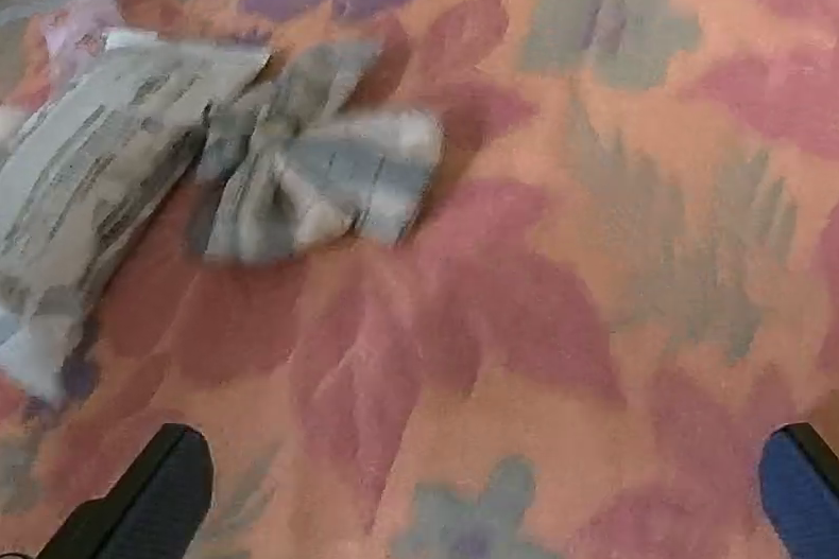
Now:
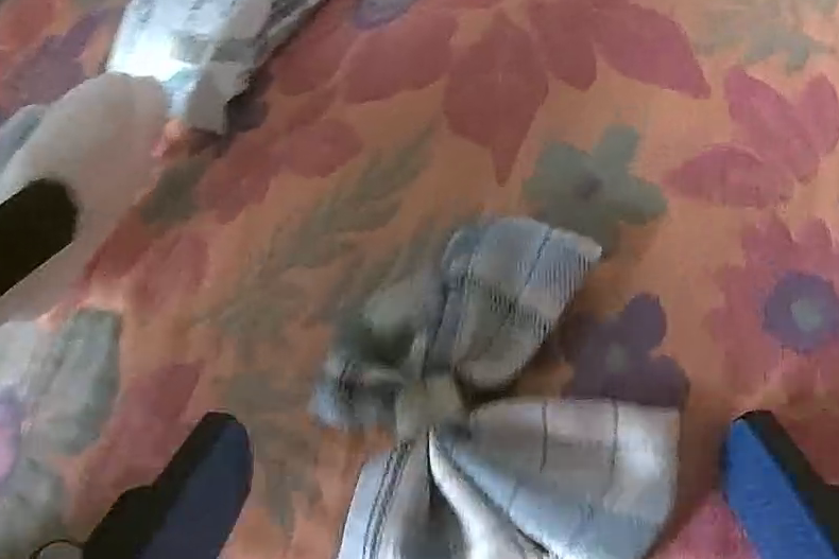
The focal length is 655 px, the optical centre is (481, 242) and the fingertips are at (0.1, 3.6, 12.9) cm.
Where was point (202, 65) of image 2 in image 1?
[24, 319]
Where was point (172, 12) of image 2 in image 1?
out of view
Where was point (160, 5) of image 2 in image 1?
out of view
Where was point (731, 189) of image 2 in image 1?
[652, 551]
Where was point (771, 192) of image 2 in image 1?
[703, 552]
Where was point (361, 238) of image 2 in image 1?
out of view
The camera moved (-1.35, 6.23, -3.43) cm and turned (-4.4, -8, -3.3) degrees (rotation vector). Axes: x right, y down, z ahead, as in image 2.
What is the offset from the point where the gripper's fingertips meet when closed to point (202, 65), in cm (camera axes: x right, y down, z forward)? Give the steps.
Match in image 1: (24, 319)
Lens distortion: too large to triangulate
Depth ≈ 19.8 cm
Right of the camera ≈ -9.3 cm
Down from the camera ≈ -5.9 cm
From the fingertips = (right, down, depth) - fingertips = (-9.3, -5.9, 19.8) - (0.1, 3.6, 12.9) = (-9.4, -9.5, 6.9) cm
Would the fingertips close on that exact spot? no
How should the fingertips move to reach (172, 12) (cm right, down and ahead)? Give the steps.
Match in image 1: out of view, so can't triangulate
Depth ≈ 20.8 cm
Right of the camera ≈ -11.2 cm
Down from the camera ≈ -8.4 cm
From the fingertips = (right, down, depth) - fingertips = (-11.2, -8.4, 20.8) - (0.1, 3.6, 12.9) = (-11.3, -12.0, 7.9) cm
Would the fingertips close on that exact spot? no
